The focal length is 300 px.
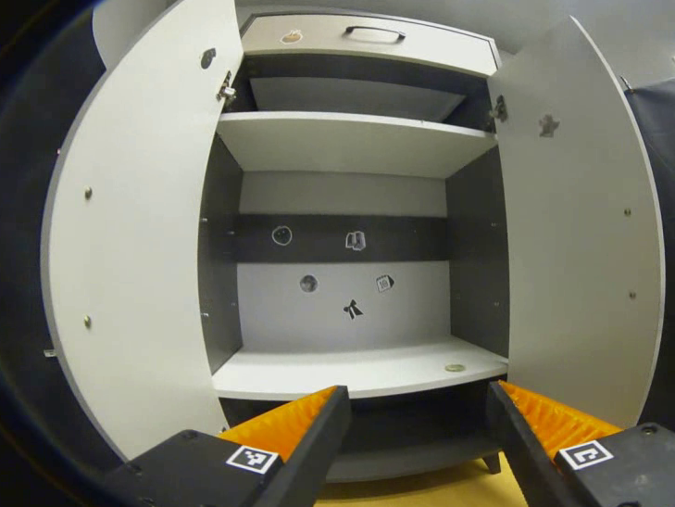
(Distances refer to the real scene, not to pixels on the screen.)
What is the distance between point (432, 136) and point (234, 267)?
50.2cm

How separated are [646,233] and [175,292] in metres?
0.512

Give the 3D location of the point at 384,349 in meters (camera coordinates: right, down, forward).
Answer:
(0.092, 0.233, 0.595)

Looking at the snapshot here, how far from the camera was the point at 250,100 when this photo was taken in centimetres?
57.6

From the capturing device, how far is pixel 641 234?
0.570ft

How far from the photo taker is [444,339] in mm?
634

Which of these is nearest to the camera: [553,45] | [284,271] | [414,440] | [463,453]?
[553,45]

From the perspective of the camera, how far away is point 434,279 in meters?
0.679

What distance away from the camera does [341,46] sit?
1.383ft

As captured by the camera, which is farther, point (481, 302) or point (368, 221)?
point (368, 221)

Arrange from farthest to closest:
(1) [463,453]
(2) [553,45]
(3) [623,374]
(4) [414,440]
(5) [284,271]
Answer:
(5) [284,271] → (4) [414,440] → (1) [463,453] → (2) [553,45] → (3) [623,374]

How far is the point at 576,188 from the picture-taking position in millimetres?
264

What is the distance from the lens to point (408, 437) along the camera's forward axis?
0.501 metres

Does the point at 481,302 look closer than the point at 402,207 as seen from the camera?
Yes

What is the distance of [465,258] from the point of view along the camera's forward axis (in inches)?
23.42

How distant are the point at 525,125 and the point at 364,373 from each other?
52.9 cm

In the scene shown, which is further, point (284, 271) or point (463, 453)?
point (284, 271)

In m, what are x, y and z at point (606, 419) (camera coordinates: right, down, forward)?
(0.297, 0.238, 0.187)

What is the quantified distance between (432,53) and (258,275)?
640 millimetres

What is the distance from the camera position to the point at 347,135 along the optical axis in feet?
1.597

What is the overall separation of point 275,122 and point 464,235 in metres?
0.463

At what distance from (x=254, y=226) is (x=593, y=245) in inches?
25.18

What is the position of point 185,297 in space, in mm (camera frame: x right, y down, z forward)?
(-194, 60, 335)
